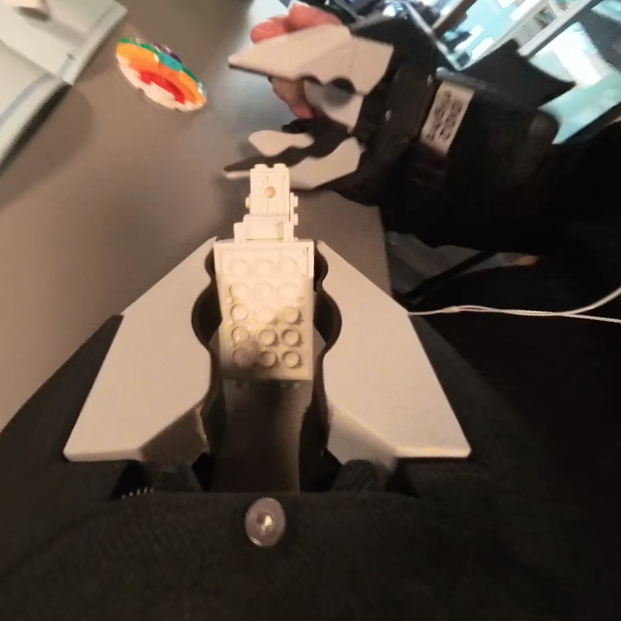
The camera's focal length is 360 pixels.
the point at (348, 387) observed depth ... 7.8 centimetres
the point at (368, 337) observed depth ... 9.1 centimetres
the point at (593, 389) observed depth ... 23.3 centimetres
the point at (179, 608) observed depth ... 4.4 centimetres
the point at (356, 205) observed depth ... 35.6 centimetres
the point at (416, 422) observed depth ... 7.3 centimetres
the point at (416, 166) depth (from camera) ... 29.8 centimetres
distance between the point at (348, 387) and the point at (356, 205) ... 30.6 centimetres
